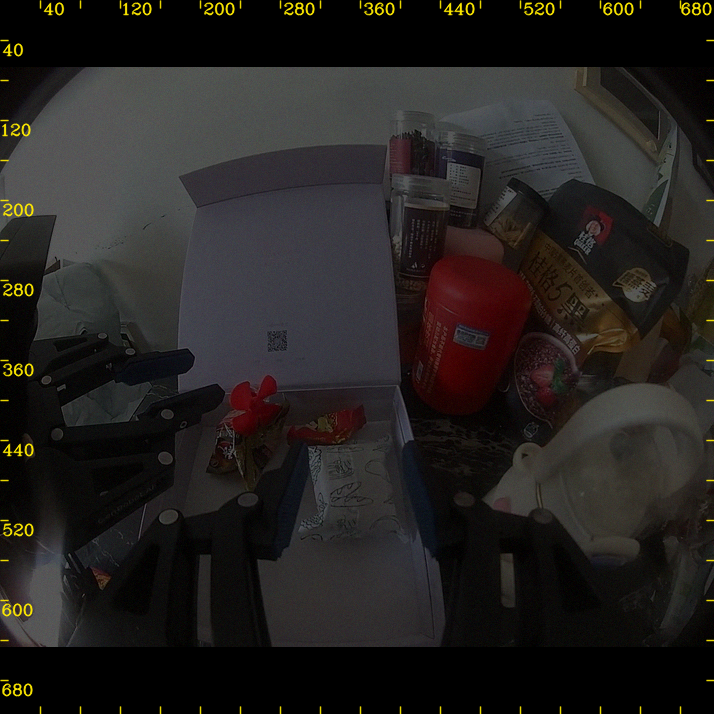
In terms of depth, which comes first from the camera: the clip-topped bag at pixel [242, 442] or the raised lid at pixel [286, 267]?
That would be the clip-topped bag.
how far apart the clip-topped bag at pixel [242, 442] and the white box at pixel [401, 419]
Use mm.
About 138 millimetres, straight-line.
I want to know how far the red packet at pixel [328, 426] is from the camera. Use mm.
About 246 millimetres from the camera.
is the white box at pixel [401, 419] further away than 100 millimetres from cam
Yes.
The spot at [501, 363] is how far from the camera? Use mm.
I'd say 237 millimetres.
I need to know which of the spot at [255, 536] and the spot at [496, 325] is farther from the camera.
The spot at [496, 325], by depth.
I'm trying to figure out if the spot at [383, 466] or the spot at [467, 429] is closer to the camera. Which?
Closer: the spot at [383, 466]
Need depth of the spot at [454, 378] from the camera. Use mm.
The depth is 255 millimetres.
